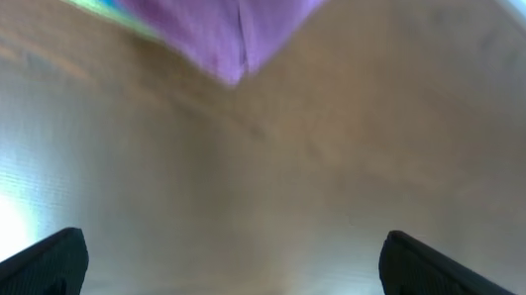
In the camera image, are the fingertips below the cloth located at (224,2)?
yes
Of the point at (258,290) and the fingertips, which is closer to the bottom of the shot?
the point at (258,290)
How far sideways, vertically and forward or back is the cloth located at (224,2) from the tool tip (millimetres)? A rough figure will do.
left: 4 mm, up: 54 mm, forward: 175 mm
